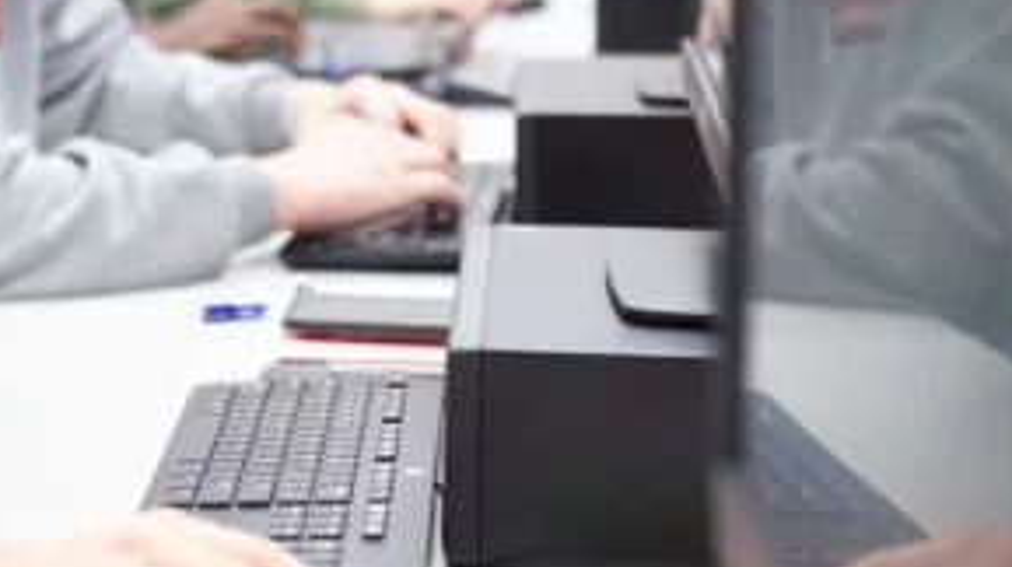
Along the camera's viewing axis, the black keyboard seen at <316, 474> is 2508 mm out.
